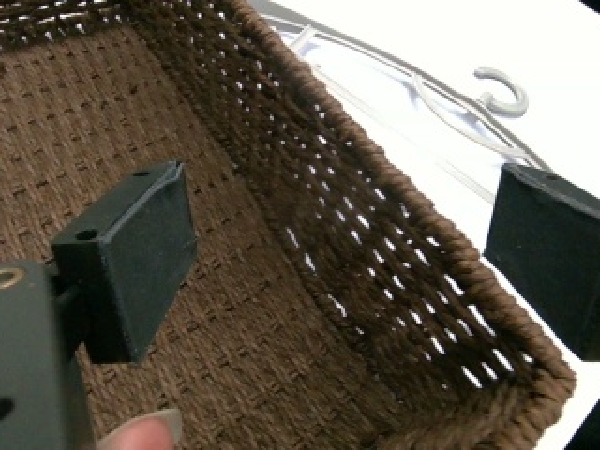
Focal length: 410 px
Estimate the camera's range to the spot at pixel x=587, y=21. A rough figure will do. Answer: 50 centimetres
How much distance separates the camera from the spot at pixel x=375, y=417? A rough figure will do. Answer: 21 centimetres
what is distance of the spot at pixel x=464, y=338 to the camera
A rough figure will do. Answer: 15 centimetres
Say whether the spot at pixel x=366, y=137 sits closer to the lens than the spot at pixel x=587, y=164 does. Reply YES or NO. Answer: YES
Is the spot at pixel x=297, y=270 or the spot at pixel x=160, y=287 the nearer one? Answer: the spot at pixel x=160, y=287
